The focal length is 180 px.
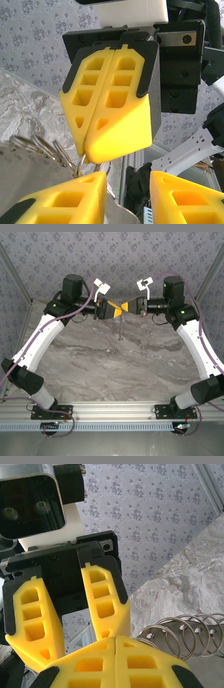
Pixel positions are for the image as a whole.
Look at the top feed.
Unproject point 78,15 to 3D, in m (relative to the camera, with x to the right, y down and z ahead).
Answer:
(-0.108, -0.313, 0.601)

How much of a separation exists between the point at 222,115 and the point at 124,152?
0.37m

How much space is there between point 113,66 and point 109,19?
0.182 feet

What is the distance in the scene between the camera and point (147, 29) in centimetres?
11.9

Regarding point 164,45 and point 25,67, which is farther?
point 25,67

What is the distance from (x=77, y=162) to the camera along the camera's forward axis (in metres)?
0.58

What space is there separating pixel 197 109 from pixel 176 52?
0.71 metres

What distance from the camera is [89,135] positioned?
8.6 cm

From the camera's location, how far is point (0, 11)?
624 mm

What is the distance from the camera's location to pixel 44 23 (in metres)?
0.63

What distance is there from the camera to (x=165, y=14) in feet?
0.42

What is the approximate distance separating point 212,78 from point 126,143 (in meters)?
0.21

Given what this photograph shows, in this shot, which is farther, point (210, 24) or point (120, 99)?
point (210, 24)

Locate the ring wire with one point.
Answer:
[82,161]

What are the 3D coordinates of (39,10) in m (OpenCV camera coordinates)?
(-0.233, -0.329, 0.607)

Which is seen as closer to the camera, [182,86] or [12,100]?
[182,86]

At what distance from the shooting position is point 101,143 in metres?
0.09

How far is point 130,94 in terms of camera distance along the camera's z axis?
3.61 inches
